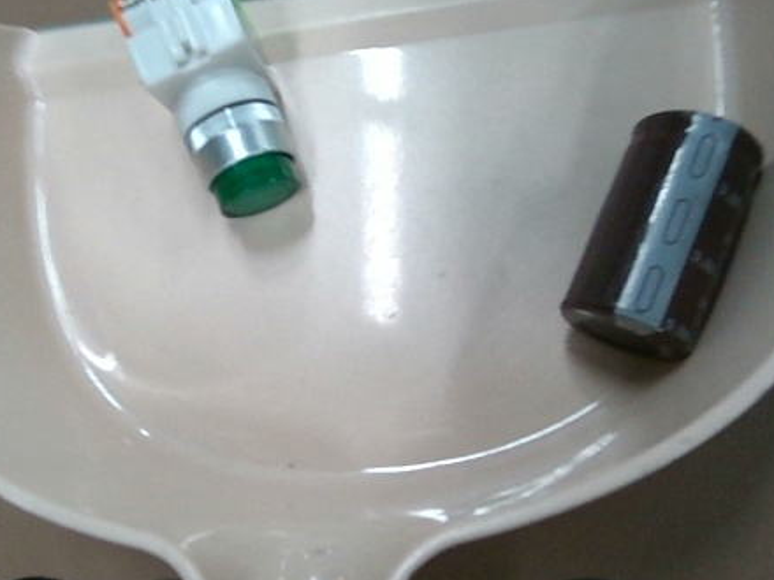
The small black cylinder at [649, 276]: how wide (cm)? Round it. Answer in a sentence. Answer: The width across the small black cylinder at [649, 276] works out to 3 cm.
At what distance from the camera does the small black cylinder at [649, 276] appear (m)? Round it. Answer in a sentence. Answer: The depth of the small black cylinder at [649, 276] is 0.16 m.
